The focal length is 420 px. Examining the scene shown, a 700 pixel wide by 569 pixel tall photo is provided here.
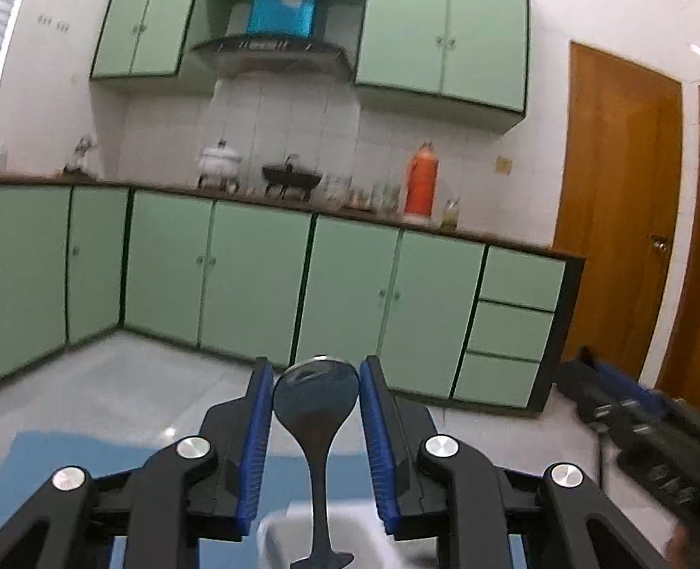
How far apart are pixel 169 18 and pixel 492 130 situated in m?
1.801

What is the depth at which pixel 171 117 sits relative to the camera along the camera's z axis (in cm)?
222.2

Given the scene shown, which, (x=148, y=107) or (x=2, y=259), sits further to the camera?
(x=148, y=107)

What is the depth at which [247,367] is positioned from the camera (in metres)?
1.877

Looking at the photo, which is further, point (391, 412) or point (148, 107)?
point (148, 107)

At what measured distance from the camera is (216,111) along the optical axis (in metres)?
2.187

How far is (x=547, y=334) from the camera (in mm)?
1664

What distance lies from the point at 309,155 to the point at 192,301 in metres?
0.992

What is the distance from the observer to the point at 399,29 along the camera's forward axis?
1.598 meters

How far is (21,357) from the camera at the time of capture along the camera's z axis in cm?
119.8

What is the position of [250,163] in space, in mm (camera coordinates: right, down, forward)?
(-549, -676, 2212)

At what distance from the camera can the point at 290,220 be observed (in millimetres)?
1714

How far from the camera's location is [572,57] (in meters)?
1.892

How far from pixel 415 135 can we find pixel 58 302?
1901 mm

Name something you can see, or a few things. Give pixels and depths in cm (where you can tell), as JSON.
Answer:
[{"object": "metal spoon", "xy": [315, 409], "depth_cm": 11.8}, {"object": "blue table", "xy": [10, 504]}]

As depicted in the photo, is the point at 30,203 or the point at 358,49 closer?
the point at 30,203

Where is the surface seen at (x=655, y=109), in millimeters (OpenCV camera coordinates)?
(1901, -1018, 1875)

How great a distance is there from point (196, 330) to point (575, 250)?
6.699ft
